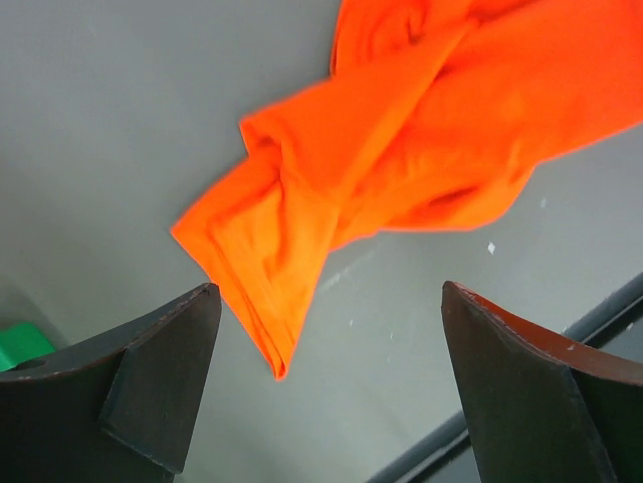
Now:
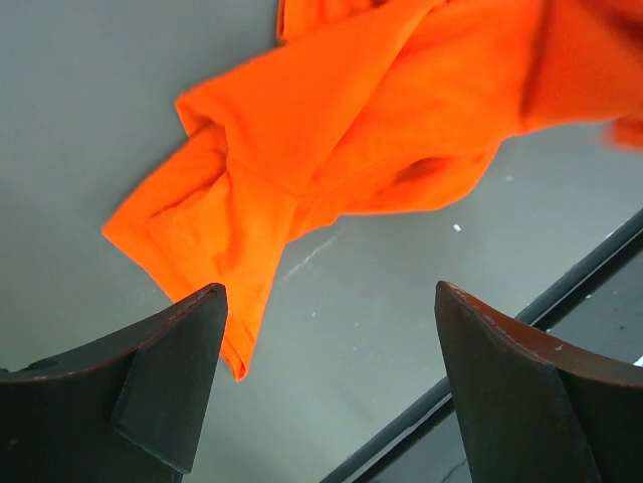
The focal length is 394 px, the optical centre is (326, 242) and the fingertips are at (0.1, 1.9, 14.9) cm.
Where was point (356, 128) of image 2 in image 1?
[394, 148]
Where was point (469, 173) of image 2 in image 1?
[503, 196]
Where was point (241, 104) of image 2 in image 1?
[296, 125]
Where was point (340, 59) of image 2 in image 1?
[382, 87]
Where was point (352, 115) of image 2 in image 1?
[390, 135]
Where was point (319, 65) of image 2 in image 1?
[365, 93]
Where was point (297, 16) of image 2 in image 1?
[348, 53]
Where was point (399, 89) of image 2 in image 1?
[433, 113]
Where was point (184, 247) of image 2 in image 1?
[240, 249]
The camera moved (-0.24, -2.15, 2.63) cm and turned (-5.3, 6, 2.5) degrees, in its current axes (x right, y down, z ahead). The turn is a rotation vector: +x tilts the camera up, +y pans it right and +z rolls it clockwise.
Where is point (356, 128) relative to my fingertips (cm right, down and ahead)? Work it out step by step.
Same point in image 1: (394, 148)
Lens distortion: small
With the camera's turn undone = (394, 148) rotated by (5.3, -6, -2.5) degrees = (348, 108)
Shift in y = 108 − 128 = -20 px
Pixels from centre = 108 − 242 = -134 px
Depth = (focal length × move down − pixels from centre × move ahead) / shift = (394 × (-2.15) − (-134) × 2.63) / (-20) = (-847.1 − (-352.42)) / (-20) = -494.68 / (-20) = 24.7 cm
Right of the camera = (x − centre x) × depth / focal length = (356 − 326) × 24.7 / 394 = 1.9 cm
Down from the camera = (y − centre y) × depth / focal length = (128 − 242) × 24.7 / 394 = -7.1 cm
From the fingertips = (right, down, depth) − fingertips = (1.9, -7.1, 24.7) − (0.1, 1.9, 14.9) = (1.8, -9.0, 9.8) cm
Would the fingertips close on that exact spot? no
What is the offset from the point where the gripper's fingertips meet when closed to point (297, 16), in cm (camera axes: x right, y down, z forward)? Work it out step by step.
Same point in image 1: (348, 53)
Lens distortion: small, but the shift is too small to rely on once the turn is undone
Estimated depth ≈ 25.1 cm
Right of the camera = (x − centre x) × depth / focal length = (297 − 326) × 25.1 / 394 = -1.8 cm
Down from the camera = (y − centre y) × depth / focal length = (16 − 242) × 25.1 / 394 = -14.4 cm
From the fingertips = (right, down, depth) − fingertips = (-1.8, -14.4, 25.1) − (0.1, 1.9, 14.9) = (-1.9, -16.3, 10.2) cm
Would the fingertips close on that exact spot? no
